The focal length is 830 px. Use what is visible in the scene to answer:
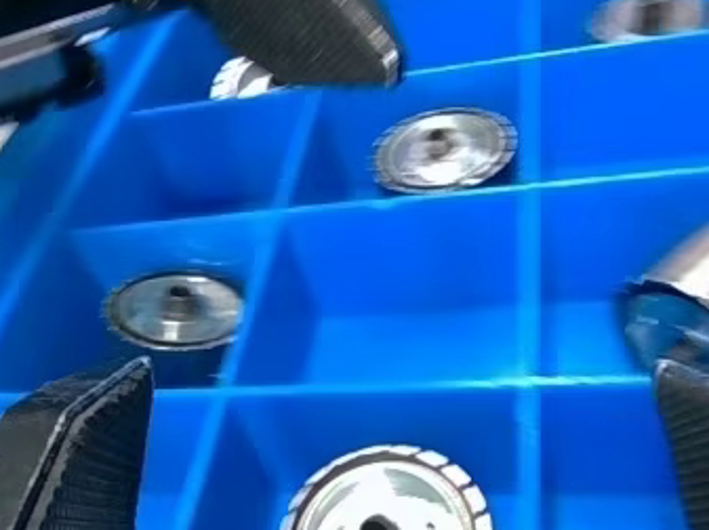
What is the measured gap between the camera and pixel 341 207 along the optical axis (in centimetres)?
17.4

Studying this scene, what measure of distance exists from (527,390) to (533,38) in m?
0.119

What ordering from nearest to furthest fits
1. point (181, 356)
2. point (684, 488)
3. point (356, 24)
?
point (684, 488), point (356, 24), point (181, 356)

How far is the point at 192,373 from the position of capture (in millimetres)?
174

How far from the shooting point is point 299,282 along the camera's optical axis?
7.23 inches

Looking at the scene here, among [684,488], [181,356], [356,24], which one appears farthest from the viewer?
[181,356]

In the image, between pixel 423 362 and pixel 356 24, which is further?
pixel 423 362

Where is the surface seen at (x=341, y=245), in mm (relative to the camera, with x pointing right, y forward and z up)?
(-3, 180, 4)

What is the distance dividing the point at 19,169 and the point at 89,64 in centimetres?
4.2

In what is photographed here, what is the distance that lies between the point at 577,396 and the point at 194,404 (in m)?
0.067

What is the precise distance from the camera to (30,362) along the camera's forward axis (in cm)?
17.1

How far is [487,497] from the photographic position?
15.3 cm

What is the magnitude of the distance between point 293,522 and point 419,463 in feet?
0.078

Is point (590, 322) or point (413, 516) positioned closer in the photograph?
point (413, 516)

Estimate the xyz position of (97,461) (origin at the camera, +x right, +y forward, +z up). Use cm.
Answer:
(-2.5, 7.9, -1.9)

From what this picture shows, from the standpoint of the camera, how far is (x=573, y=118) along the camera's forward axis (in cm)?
19.9

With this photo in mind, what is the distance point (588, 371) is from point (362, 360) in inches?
1.87

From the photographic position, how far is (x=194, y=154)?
21.6 centimetres

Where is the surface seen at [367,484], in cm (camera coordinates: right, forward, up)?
(0.2, 14.0, -3.8)

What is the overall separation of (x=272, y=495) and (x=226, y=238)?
5.7 cm

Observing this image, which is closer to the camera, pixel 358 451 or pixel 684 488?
pixel 684 488

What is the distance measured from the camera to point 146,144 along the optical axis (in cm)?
21.6

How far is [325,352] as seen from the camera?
0.613 ft
